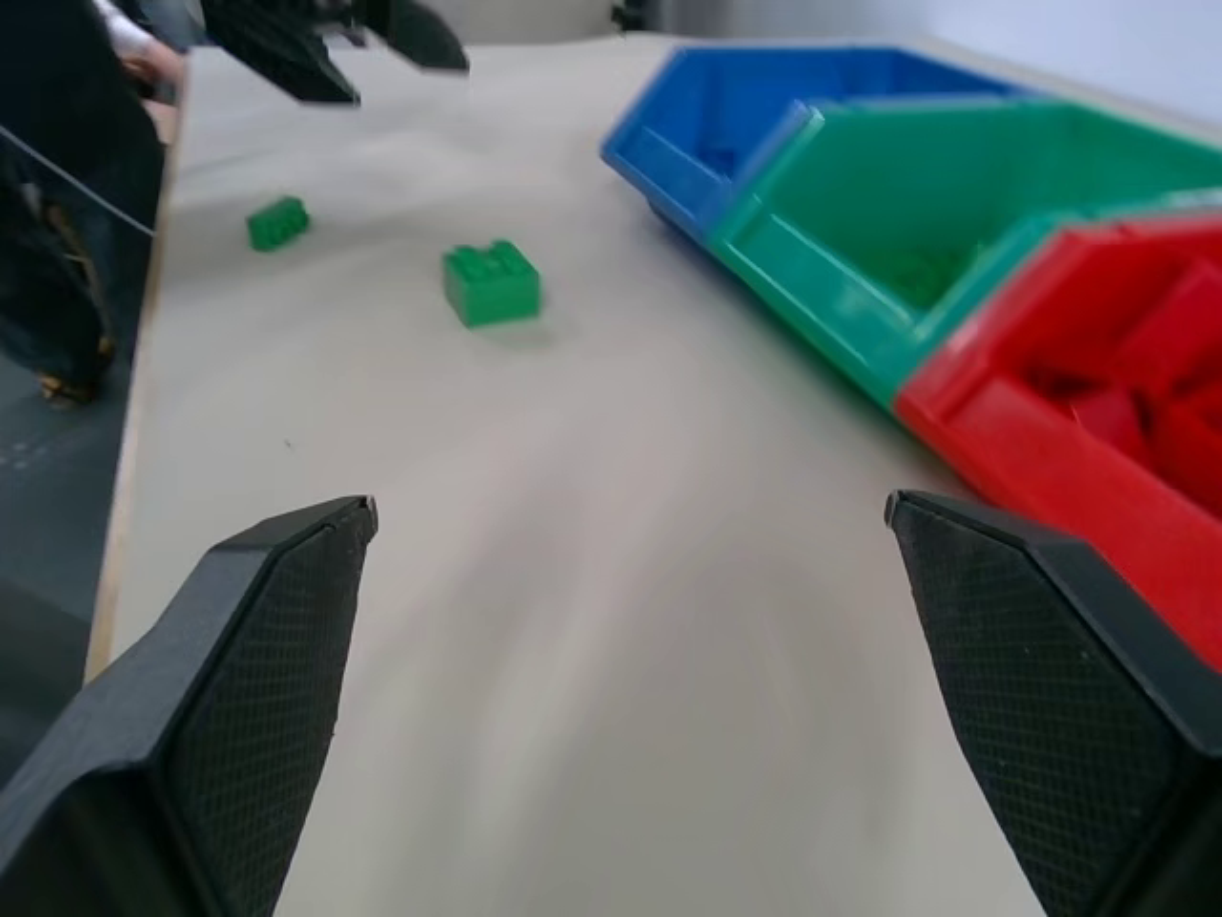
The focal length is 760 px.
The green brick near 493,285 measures 0.039 meters across.
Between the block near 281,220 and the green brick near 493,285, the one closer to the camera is the green brick.
